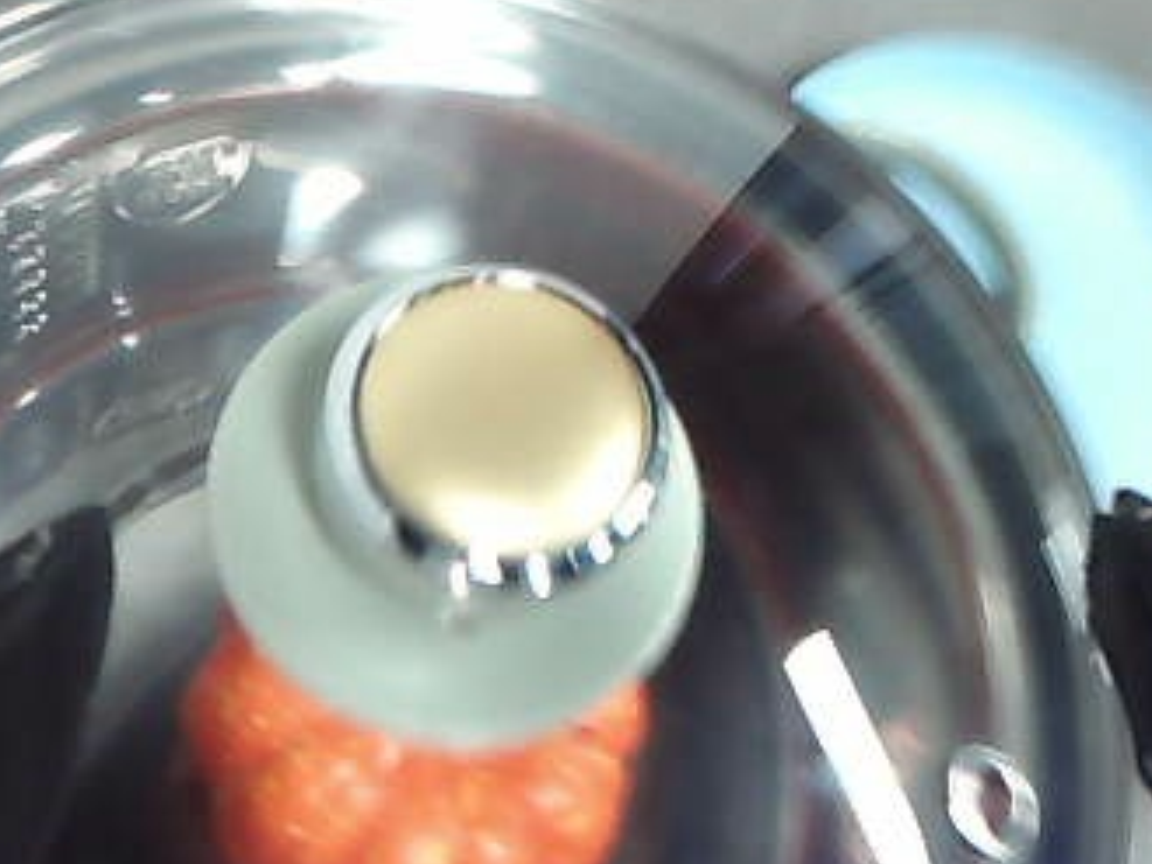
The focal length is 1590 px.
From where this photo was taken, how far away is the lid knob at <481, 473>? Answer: 200 mm
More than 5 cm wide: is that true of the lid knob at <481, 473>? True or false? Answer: True
